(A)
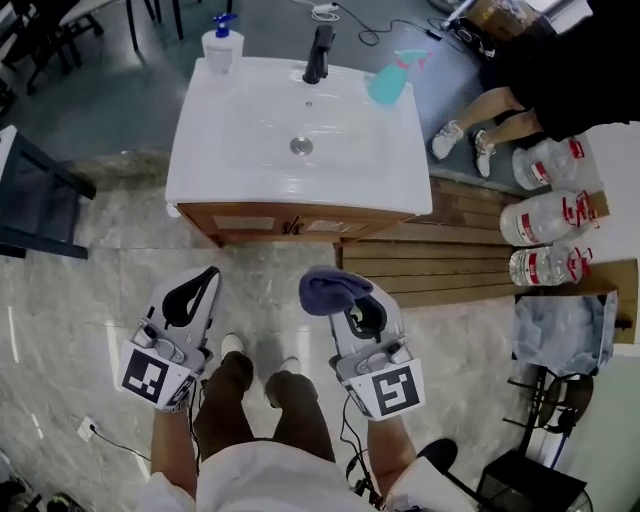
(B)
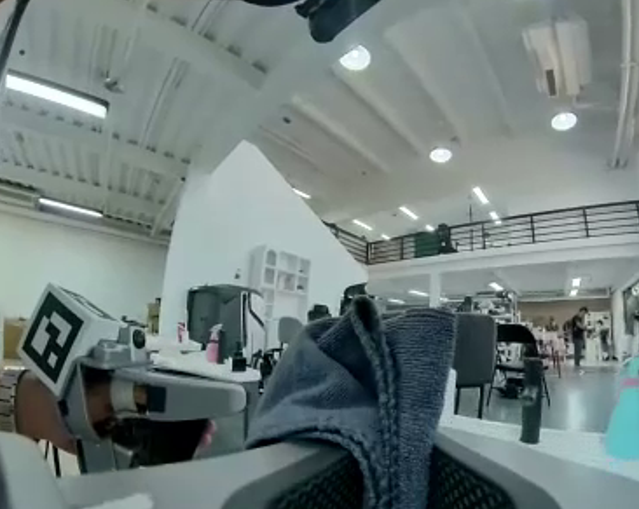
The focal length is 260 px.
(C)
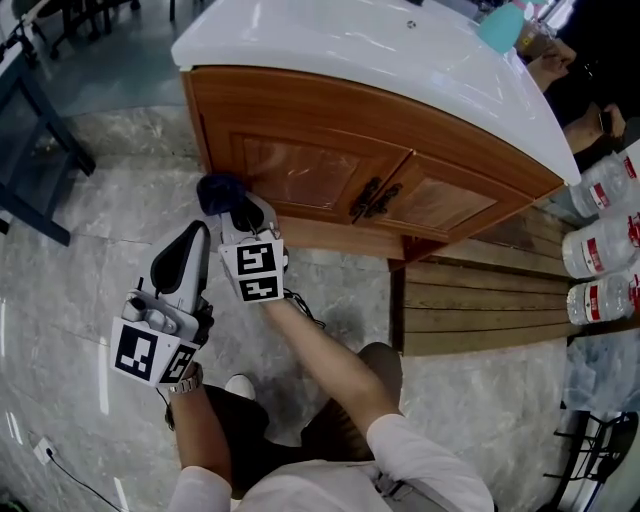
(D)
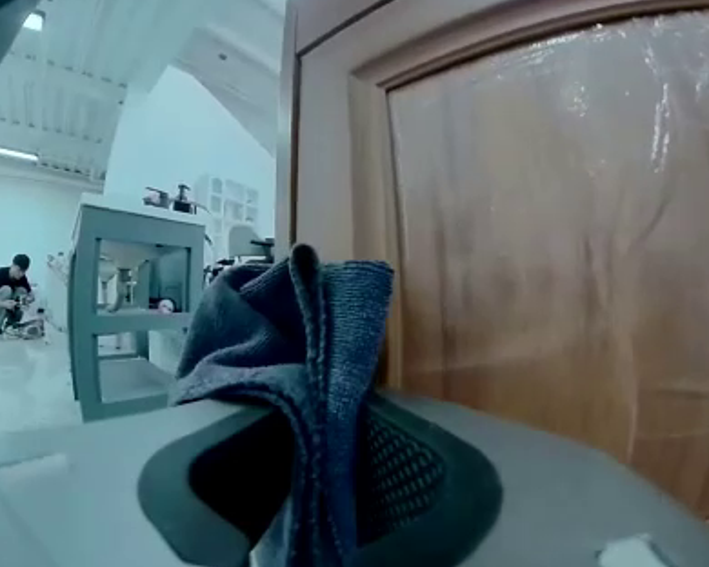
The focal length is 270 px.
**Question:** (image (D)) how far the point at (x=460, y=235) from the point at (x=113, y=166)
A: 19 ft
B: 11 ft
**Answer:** B

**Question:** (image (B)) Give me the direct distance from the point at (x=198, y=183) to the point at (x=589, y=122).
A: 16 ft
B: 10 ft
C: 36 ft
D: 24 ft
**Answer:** D

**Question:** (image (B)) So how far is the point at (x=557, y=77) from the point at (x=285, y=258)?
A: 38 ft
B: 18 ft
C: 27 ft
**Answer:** B

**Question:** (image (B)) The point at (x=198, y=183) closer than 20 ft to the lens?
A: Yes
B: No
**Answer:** A

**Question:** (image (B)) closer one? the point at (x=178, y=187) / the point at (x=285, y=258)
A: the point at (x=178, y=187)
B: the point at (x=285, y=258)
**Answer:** A

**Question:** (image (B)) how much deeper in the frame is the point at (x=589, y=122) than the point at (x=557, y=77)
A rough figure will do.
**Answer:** 2 ft

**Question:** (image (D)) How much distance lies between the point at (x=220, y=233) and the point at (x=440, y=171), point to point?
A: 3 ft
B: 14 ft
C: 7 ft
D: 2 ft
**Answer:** B

